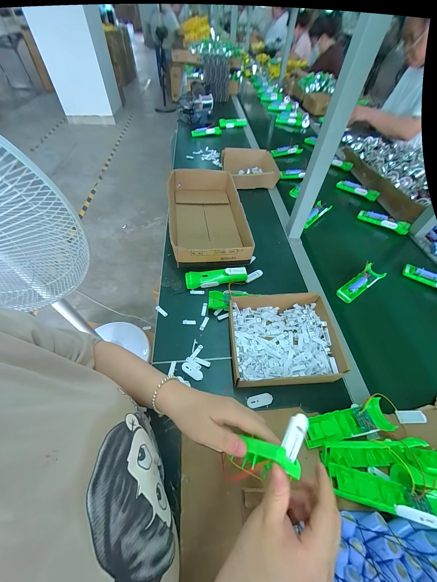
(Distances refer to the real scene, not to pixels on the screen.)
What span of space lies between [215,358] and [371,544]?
332 mm

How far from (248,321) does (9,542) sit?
1.401ft

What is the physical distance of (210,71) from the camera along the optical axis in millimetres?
1236

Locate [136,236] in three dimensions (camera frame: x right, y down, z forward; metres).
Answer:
(-0.681, -0.452, 1.809)

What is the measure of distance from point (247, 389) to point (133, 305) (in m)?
1.142

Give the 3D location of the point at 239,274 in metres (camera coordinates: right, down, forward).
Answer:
(0.054, -0.044, 0.574)

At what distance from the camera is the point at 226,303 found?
0.523 metres

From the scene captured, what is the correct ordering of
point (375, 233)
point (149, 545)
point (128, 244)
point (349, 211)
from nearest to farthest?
point (149, 545)
point (375, 233)
point (349, 211)
point (128, 244)

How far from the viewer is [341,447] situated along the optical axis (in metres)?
0.360

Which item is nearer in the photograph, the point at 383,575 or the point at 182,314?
the point at 383,575

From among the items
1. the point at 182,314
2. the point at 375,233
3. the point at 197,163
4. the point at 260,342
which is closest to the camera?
the point at 260,342

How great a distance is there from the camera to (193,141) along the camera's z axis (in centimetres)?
123.7

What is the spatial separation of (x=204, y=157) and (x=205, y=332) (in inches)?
35.65

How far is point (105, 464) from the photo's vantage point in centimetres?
21.2

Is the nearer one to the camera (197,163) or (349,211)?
(349,211)

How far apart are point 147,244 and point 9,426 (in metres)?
1.716

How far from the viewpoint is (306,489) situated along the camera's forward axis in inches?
9.62

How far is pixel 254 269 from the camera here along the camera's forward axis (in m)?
0.620

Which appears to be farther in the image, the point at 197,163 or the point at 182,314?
the point at 197,163

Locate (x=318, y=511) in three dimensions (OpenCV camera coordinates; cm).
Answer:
(9.6, 21.1, 20.8)

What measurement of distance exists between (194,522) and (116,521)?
0.647 feet

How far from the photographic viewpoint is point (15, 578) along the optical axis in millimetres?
129

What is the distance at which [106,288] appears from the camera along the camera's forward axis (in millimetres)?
1483
